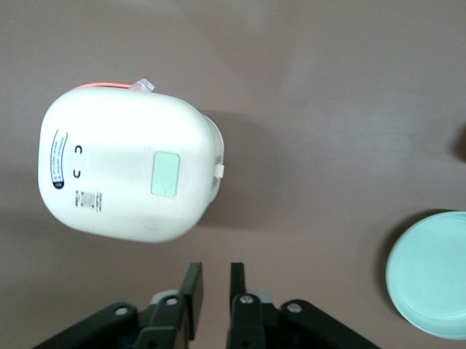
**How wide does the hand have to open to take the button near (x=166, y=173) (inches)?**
1.0

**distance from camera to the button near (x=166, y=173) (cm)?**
27.8

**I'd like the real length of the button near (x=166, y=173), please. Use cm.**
4.4

